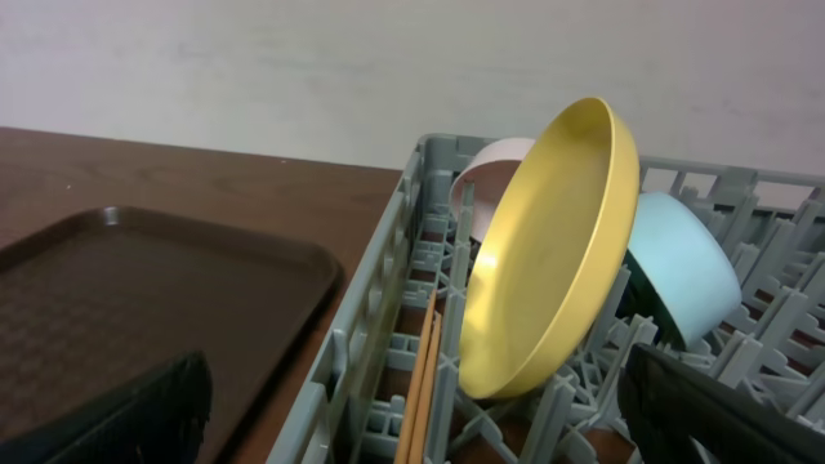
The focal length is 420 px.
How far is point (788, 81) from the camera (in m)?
0.507
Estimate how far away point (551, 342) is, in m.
0.172
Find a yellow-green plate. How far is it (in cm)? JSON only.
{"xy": [548, 262], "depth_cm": 26.9}
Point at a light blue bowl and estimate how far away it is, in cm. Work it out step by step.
Pixel: (674, 249)
Edge pixels: (643, 195), (718, 324)
Size in pixels = √((718 − 643)² + (324 − 195)²) = 149 px
Physical size ≈ 9.7 cm
Depth = focal length × physical size ÷ size in pixels = 420 × 9.7 ÷ 149 = 27.3 cm
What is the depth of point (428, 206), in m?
0.482
